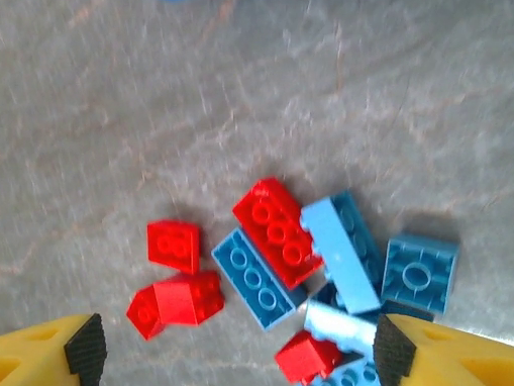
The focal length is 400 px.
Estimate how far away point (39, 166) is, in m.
0.43
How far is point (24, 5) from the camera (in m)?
0.41
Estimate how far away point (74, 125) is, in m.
0.39
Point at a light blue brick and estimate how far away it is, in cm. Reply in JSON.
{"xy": [344, 243], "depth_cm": 21.1}
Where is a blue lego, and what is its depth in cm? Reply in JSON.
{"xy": [264, 292], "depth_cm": 25.9}
